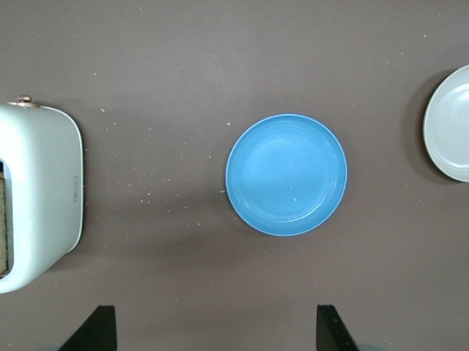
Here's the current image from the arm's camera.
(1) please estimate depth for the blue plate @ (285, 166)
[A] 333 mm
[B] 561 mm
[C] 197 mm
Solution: B
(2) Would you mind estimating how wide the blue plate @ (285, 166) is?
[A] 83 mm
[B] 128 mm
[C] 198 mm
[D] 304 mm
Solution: C
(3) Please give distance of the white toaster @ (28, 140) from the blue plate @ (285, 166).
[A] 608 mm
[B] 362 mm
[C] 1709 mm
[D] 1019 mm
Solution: B
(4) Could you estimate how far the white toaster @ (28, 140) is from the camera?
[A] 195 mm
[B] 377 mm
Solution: B
